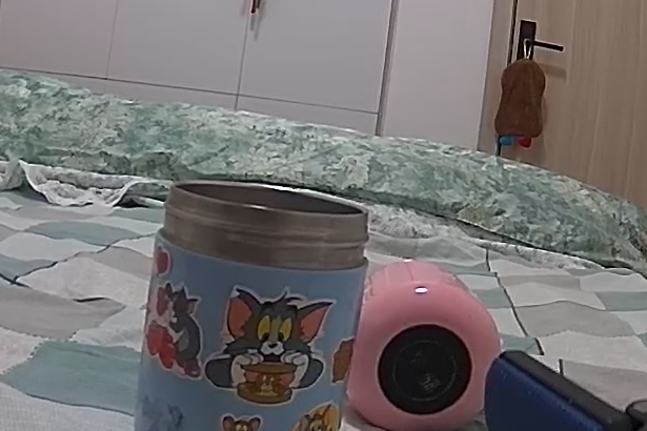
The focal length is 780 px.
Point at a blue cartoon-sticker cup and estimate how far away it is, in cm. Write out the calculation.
Pixel: (253, 349)
Opposite edges: (144, 326), (350, 357)
Span in pixels = √((350 - 144)² + (357 - 326)²) = 208 px
Physical span ≈ 7.8 cm
Depth = focal length × physical span / span in pixels = 780 × 7.8 / 208 = 29.2 cm
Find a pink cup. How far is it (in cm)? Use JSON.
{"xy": [423, 349], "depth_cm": 36.5}
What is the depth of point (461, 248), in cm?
103.9
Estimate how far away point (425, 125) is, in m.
2.312
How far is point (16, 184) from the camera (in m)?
1.145
